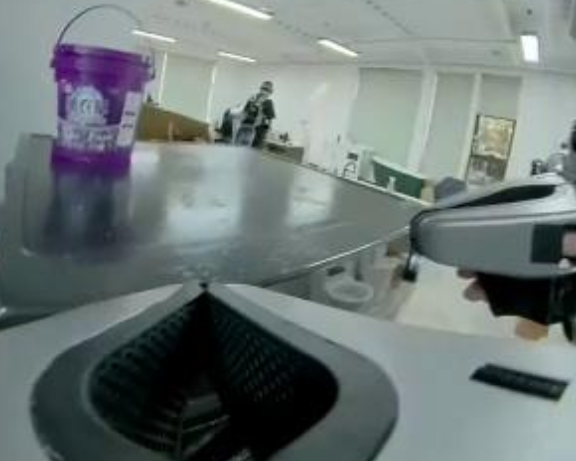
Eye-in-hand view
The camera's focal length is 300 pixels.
The surface at [296, 96] lies at a distance from the purple bucket seen at [102, 100] of about 19.6 ft.
The estimated depth of the purple bucket seen at [102, 100] from the camera is 1.1 ft.
Of the surface at [285, 322] and the surface at [44, 28], the more remote from the camera is the surface at [44, 28].
